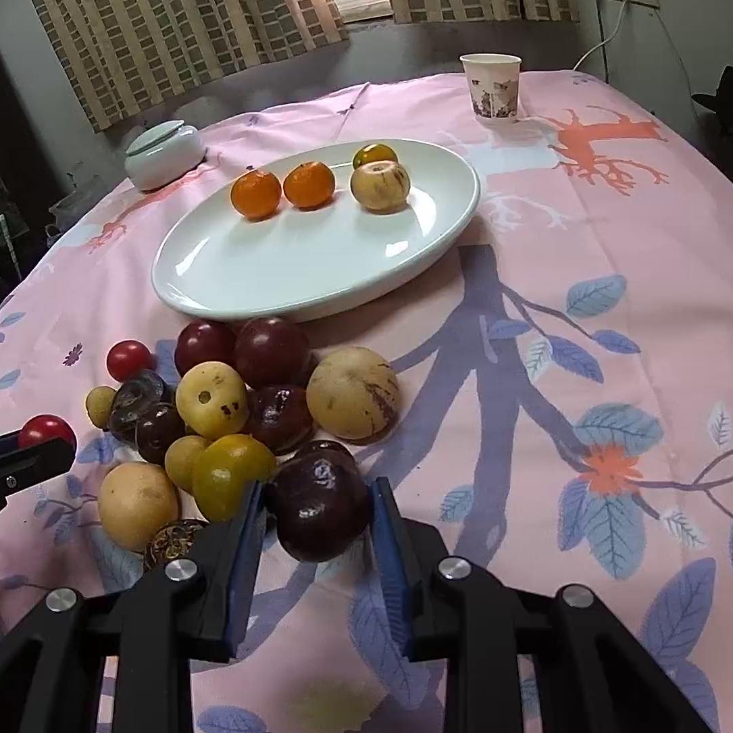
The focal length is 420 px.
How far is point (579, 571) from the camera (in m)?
0.119
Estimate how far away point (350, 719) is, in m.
0.108
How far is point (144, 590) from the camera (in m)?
0.068
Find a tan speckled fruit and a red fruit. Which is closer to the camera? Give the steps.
Tan speckled fruit: at (352, 391), depth ≈ 17.4 cm
Red fruit: at (128, 357), depth ≈ 25.8 cm
Compare the depths: 17.4 < 25.8
Closer to the camera: tan speckled fruit
